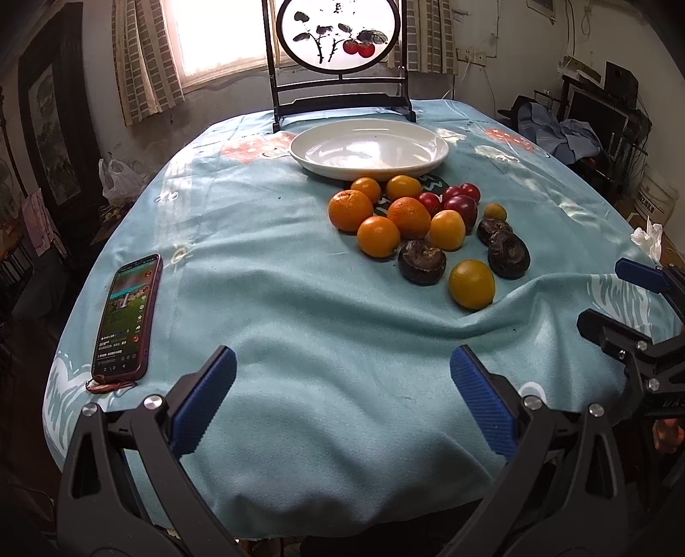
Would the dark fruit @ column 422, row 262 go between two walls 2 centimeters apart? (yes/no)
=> no
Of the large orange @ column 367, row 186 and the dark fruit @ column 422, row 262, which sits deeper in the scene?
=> the large orange
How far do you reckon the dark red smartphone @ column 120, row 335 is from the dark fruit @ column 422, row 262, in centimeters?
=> 29.4 centimeters
